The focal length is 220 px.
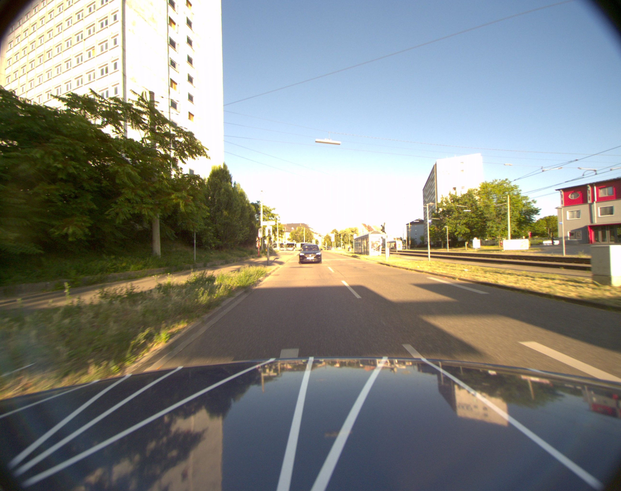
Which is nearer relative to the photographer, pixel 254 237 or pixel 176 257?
pixel 176 257

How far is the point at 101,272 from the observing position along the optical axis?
8.05 meters

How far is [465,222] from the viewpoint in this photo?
5338cm

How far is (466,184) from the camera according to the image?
76.6 m

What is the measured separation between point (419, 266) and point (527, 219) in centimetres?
6680

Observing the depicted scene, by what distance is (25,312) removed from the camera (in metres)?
5.06

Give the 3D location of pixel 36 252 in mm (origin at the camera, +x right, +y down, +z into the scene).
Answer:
(-9048, 142, 7155)

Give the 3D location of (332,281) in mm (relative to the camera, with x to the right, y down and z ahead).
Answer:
(971, 1522, 10034)

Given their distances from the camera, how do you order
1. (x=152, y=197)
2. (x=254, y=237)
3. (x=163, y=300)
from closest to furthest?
1. (x=163, y=300)
2. (x=152, y=197)
3. (x=254, y=237)

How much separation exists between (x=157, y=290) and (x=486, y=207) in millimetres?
64331

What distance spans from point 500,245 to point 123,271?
62.6 meters

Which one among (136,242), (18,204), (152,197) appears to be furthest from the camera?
(136,242)

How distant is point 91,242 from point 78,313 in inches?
256

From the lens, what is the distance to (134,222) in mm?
11902

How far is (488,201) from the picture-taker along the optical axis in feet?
197

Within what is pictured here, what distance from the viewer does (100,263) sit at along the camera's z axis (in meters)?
9.45

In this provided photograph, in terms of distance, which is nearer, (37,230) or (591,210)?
(37,230)

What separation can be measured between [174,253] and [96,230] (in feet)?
18.5

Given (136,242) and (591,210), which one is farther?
(591,210)

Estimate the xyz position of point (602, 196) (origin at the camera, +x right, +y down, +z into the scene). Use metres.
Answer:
(56.16, -9.83, 42.15)

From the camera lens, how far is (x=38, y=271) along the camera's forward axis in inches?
300

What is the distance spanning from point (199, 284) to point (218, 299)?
156 cm

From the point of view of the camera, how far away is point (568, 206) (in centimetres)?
4567
